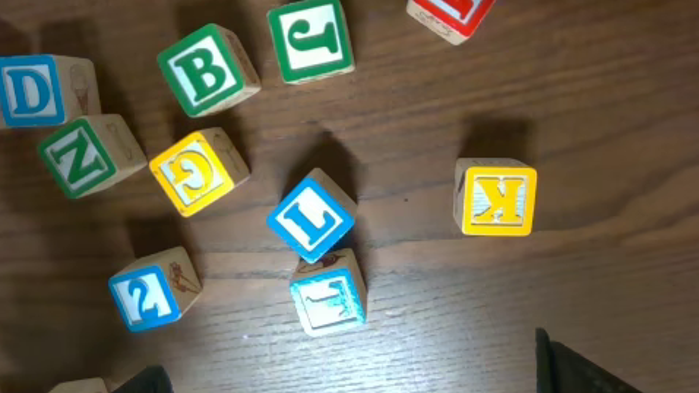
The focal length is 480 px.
Range to the surface at 117,63? A rough figure will do.
It's about 23 cm away.
Judge whether the surface at 386,181 lies more than 10 cm away from the camera.
yes
How far is the surface at 177,31 located from the surface at 117,63? A rough figure will do.
Around 4 cm, point to point.
How far back from the lens is the surface at 490,301? A rough figure will do.
About 25 cm from the camera.
how far away is the surface at 448,117 from the camera in this shot
A rough figure will do.
It's roughly 23 cm from the lens.
What's the range from the camera to the surface at 177,31? A rough figure will do.
About 23 cm.
Need depth of the surface at 424,66 from the camera. A rough figure will do.
23 cm from the camera.
